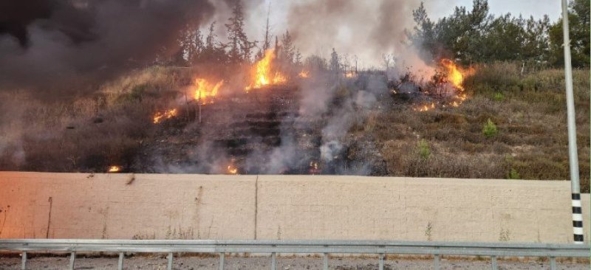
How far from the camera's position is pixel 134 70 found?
22.0 meters

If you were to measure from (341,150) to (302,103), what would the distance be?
5983 millimetres

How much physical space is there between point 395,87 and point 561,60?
51.2ft

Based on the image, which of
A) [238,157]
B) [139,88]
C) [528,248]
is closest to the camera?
[528,248]

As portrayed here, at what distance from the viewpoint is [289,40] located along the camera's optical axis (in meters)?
27.6

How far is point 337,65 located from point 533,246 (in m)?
21.5

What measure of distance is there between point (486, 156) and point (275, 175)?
8.76 m

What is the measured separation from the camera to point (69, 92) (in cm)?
1909

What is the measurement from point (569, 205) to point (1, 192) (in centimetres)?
1260

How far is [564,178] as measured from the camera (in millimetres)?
11789

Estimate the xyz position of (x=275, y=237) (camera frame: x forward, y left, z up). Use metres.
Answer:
(7.99, 0.42, -2.22)

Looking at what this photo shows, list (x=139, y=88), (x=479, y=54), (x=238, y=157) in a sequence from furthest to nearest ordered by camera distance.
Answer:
1. (x=479, y=54)
2. (x=139, y=88)
3. (x=238, y=157)

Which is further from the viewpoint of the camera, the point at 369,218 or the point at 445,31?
the point at 445,31

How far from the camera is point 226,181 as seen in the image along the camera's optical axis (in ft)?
27.0

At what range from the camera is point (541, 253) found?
6.15 m

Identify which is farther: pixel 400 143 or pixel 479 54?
pixel 479 54

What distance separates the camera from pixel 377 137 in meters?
15.7

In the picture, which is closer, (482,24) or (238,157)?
(238,157)

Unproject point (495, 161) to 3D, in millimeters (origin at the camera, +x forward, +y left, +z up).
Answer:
(12844, -6916, -908)

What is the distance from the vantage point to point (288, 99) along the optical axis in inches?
810

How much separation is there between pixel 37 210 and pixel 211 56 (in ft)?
83.7

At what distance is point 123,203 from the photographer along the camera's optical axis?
26.9 feet

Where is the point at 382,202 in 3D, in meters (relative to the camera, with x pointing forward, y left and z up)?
(8.09, -1.89, -1.47)
